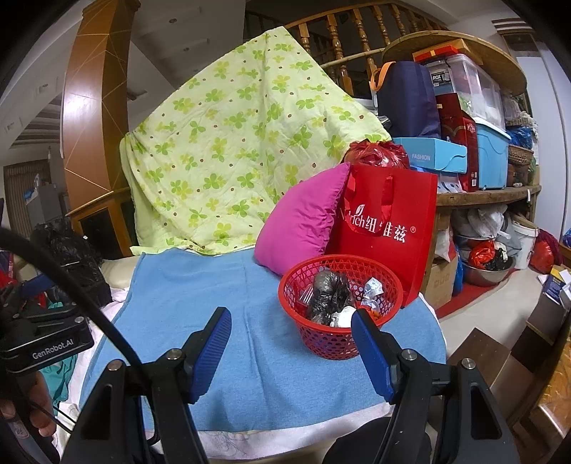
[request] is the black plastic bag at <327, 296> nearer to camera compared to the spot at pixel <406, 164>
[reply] Yes.
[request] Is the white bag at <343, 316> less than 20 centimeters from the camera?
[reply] No.
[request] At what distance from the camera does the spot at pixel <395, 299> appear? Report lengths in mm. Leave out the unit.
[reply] 364
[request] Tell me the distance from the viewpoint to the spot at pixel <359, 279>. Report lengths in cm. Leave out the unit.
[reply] 49.3
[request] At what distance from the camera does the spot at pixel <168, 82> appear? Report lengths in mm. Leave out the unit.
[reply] 2625
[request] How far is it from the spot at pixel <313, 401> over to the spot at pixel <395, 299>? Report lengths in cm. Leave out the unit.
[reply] 23.9
